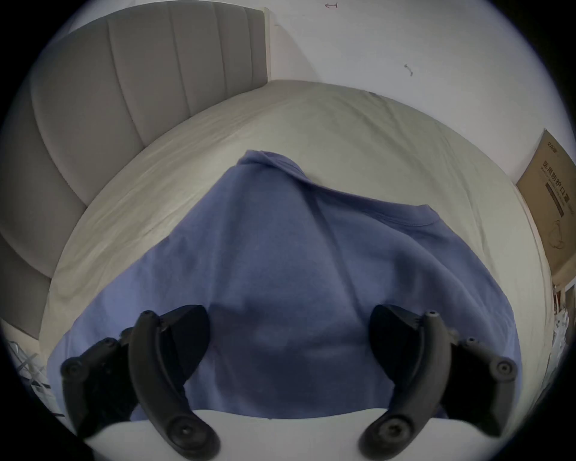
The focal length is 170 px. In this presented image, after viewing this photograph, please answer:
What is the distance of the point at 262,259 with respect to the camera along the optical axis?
0.344ft

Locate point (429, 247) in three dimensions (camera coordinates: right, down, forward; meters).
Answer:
(0.117, 0.013, 0.109)

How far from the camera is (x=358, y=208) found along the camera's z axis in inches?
5.05

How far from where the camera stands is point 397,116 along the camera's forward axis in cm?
32.1

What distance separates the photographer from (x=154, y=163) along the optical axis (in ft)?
0.637

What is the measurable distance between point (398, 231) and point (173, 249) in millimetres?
170

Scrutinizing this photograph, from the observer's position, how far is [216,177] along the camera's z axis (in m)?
0.163

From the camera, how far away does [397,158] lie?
0.190 metres

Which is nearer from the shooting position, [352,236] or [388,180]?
[352,236]

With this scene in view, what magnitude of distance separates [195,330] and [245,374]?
0.118 feet

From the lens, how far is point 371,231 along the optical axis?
0.374 ft

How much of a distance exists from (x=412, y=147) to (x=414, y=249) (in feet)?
0.751

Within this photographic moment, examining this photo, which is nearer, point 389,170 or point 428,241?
point 428,241

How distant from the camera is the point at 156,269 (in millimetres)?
99

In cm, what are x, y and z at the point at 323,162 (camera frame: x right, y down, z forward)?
(3.8, -7.4, 17.4)

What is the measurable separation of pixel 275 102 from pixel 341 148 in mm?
242

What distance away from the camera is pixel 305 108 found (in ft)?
0.940

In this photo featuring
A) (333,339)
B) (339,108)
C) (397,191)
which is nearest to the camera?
(333,339)

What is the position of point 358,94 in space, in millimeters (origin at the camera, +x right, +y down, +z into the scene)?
(238, -465, 426)

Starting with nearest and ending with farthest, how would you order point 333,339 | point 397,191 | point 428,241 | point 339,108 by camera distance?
point 333,339 → point 428,241 → point 397,191 → point 339,108

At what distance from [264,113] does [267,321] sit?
1.072 feet

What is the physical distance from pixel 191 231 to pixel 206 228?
13mm

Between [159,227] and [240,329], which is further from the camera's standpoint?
[159,227]
